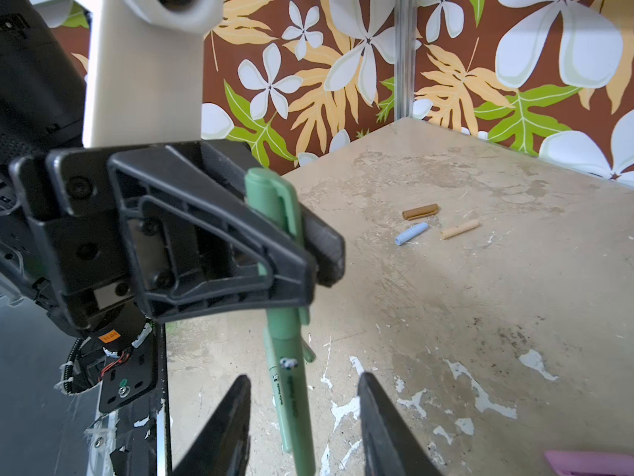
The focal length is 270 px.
the capped green pen located at (293, 371) / the spot at (556, 202) distance: 0.507 meters
real distance the spot at (16, 269) to the spot at (615, 298): 0.650 meters
distance the spot at (41, 455) to the spot at (511, 217): 0.697 meters
depth at the capped green pen located at (293, 371): 0.104 meters
camera depth of the spot at (41, 455): 0.304 meters
farther one between the spot at (16, 269) and the spot at (243, 457): The spot at (16, 269)
the spot at (615, 298) or the spot at (511, 217) farther away: The spot at (511, 217)
direct distance the spot at (243, 457)–the spot at (31, 319): 0.650 meters
